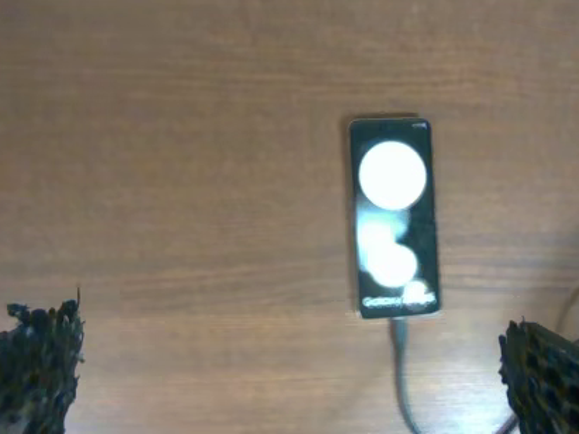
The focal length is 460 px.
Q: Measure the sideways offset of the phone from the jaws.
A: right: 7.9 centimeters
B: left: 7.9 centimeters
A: A
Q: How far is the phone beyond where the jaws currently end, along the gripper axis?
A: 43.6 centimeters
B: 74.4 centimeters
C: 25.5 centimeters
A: C
